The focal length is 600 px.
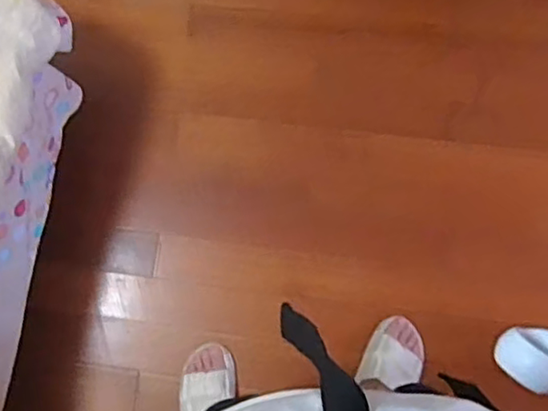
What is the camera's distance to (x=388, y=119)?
1409mm

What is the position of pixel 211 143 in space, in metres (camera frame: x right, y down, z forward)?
(-0.143, -0.144, 1.336)

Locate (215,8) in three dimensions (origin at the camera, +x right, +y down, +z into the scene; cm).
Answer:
(-14.6, -48.3, 140.4)

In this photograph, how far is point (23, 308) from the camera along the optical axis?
3.655ft

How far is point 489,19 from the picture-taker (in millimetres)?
1393

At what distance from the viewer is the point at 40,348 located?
1157 millimetres

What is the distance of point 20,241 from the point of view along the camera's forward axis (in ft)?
3.447

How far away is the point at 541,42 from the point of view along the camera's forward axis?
4.650ft

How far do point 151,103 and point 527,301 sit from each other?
89.5 centimetres

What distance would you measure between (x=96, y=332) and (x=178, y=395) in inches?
8.16

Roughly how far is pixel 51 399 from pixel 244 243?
48.7cm

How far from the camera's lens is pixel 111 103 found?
124.5 cm

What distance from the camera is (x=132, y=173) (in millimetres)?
1310

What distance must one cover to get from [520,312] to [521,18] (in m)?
0.645

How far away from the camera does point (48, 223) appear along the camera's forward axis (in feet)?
3.849

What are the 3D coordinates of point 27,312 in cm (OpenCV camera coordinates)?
(-47.0, 19.7, 114.0)
